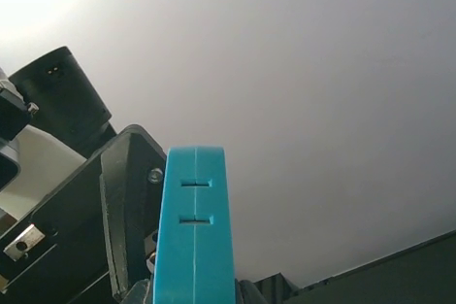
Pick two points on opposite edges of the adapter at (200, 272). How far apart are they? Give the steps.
True size ≈ 1.6 cm
Edge pixels: (155, 272), (233, 272)
Apparent size = 233 - 155 = 78 px
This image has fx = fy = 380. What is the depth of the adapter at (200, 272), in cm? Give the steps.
Depth = focal length * true size / apparent size = 380 * 1.6 / 78 = 7.8 cm
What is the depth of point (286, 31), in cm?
57.0
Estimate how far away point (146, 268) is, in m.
0.13
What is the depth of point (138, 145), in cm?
16.2
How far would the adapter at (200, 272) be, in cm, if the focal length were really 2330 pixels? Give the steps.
Depth = focal length * true size / apparent size = 2330 * 1.6 / 78 = 47.8 cm
